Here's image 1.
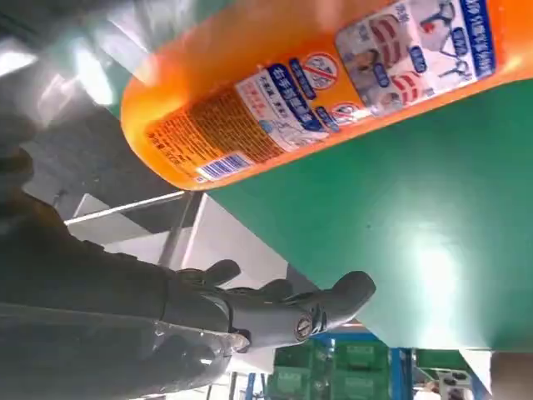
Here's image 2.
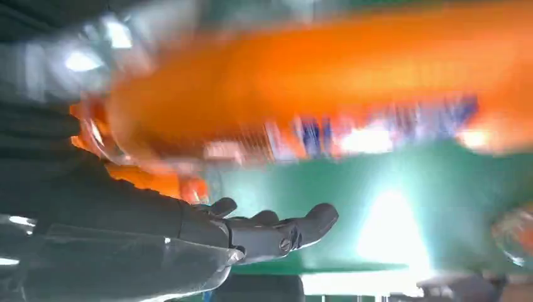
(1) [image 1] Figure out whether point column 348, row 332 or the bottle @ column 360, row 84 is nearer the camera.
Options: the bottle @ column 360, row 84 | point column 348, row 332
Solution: the bottle @ column 360, row 84
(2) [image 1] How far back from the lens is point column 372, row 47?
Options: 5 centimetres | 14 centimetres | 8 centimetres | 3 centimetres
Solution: 14 centimetres
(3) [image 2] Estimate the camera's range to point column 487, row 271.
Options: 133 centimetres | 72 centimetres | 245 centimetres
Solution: 72 centimetres
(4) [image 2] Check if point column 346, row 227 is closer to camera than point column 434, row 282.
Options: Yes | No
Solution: Yes
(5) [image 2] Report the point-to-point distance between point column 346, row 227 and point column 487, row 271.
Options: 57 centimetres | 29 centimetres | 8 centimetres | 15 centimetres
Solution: 57 centimetres
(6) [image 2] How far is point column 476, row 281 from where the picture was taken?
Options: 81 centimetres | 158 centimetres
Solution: 81 centimetres
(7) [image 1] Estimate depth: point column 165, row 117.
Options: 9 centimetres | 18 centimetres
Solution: 18 centimetres
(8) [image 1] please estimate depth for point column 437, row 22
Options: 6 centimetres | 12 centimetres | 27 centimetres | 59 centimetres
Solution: 12 centimetres
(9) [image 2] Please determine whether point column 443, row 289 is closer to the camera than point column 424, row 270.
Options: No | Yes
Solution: No
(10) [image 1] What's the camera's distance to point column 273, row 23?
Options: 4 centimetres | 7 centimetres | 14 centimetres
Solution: 14 centimetres
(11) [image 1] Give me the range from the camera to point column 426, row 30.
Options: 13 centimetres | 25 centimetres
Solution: 13 centimetres
